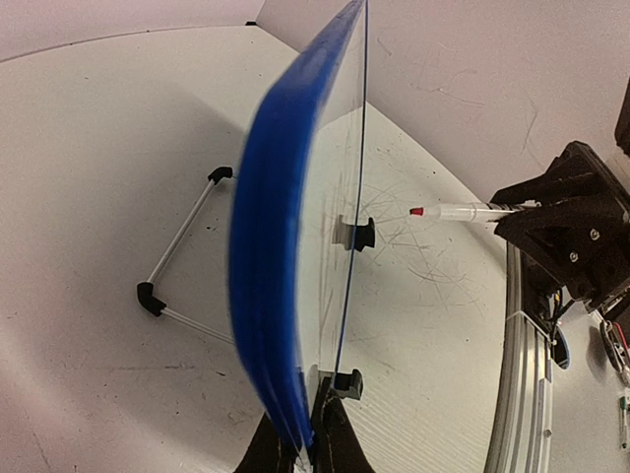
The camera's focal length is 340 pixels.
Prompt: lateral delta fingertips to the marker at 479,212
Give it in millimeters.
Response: 86 mm right

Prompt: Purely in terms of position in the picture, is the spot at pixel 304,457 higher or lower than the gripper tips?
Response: lower

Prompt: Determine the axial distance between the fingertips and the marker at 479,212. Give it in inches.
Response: 3.2 in

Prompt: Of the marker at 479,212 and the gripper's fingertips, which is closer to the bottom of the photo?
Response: the gripper's fingertips

